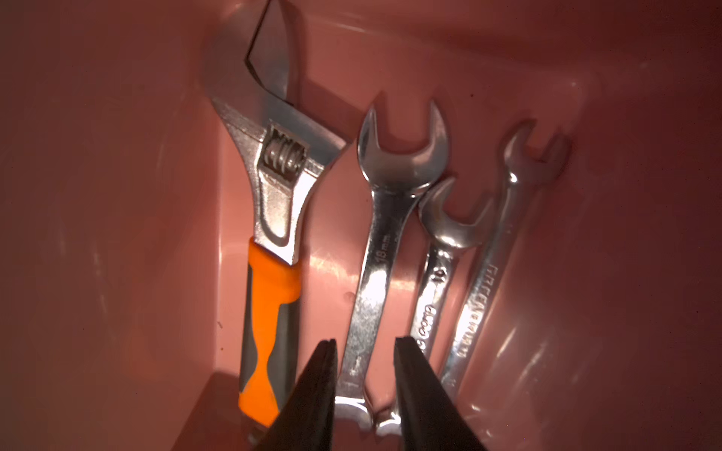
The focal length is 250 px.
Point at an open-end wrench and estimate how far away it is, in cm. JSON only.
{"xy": [399, 176], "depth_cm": 10.0}
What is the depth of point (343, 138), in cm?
9.2
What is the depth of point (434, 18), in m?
0.087
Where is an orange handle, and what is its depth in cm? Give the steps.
Position in the image: (269, 351)
Edge pixels: (243, 331), (298, 335)
Apparent span = √((298 − 243)² + (335 − 331)²) = 55 px
Real span ≈ 2.4 cm
Distance from the camera = focal length × real span ÷ apparent span = 250 × 2.4 ÷ 55 = 10.9 cm
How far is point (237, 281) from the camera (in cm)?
12.3
